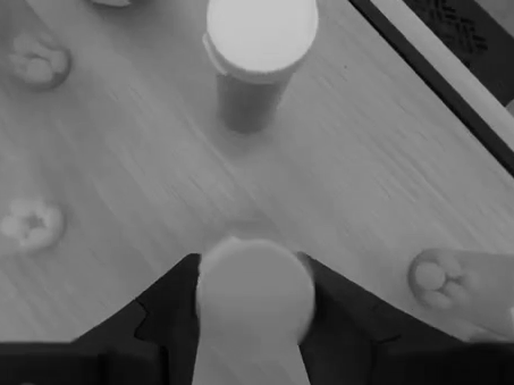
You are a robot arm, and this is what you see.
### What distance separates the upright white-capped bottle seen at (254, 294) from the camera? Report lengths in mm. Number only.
82

